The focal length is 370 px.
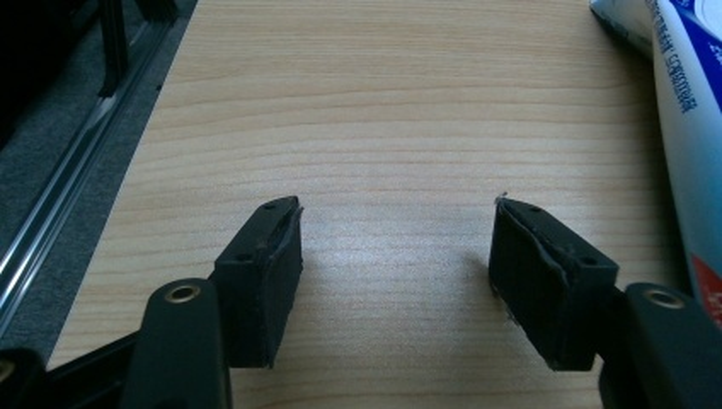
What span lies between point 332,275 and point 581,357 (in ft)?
0.207

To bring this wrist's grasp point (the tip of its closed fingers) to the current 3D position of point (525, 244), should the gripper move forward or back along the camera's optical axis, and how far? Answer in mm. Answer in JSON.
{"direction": "back", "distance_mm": 35}

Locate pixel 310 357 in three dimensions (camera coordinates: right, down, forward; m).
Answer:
(-0.013, 0.040, 0.096)

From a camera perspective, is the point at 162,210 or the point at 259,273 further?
the point at 162,210

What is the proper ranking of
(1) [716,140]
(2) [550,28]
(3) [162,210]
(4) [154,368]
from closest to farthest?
(4) [154,368] → (1) [716,140] → (3) [162,210] → (2) [550,28]

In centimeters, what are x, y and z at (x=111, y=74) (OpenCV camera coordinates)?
(-79.1, -41.4, 116.5)

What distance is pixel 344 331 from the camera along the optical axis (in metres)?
0.099

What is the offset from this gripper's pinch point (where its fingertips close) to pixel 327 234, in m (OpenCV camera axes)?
(-0.020, 0.003, 0.001)

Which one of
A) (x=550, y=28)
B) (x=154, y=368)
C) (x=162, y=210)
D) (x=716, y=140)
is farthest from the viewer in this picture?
(x=550, y=28)

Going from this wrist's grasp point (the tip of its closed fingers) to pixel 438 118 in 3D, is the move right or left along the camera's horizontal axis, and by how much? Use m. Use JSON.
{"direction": "right", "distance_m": 0.019}

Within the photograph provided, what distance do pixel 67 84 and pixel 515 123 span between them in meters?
1.406

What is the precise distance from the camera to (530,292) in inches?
2.97

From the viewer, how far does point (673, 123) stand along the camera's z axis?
106 millimetres

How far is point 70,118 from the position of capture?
1063 millimetres

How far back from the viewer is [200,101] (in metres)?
0.142

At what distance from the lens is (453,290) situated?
0.105 m

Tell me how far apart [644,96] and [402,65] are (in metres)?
0.096

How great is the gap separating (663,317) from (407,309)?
58 millimetres

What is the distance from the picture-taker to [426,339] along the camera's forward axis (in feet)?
0.322

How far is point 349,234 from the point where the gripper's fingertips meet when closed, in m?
0.014

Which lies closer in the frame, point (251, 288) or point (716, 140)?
point (251, 288)

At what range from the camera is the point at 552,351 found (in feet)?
0.228

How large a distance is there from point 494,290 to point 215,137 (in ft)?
0.349

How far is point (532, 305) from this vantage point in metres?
0.075

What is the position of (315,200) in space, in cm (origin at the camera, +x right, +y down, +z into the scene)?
(-1.4, -0.1, 11.9)

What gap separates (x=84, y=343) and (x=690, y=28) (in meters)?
0.196

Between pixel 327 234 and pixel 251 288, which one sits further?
pixel 327 234
